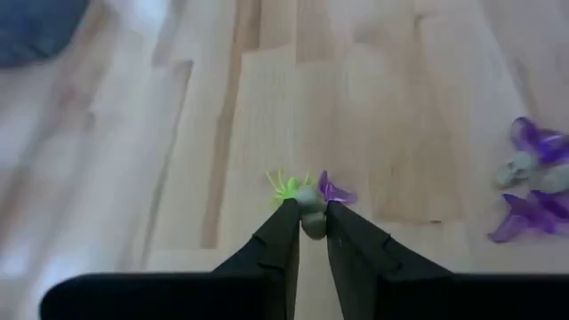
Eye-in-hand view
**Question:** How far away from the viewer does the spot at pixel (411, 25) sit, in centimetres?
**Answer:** 20.8 cm

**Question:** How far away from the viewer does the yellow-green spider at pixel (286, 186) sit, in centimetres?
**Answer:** 17.0 cm

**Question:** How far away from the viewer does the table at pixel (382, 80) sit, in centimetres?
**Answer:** 19.1 cm

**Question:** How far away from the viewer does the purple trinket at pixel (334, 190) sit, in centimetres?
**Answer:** 16.2 cm

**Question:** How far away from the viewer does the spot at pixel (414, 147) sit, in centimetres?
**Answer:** 16.5 cm

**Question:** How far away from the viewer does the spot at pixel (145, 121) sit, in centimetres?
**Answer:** 21.9 cm

